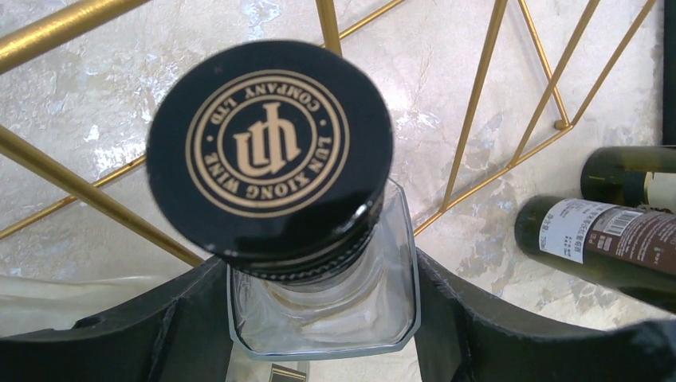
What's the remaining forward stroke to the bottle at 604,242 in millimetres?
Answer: 73
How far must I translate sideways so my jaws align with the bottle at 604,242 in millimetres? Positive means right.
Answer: +221
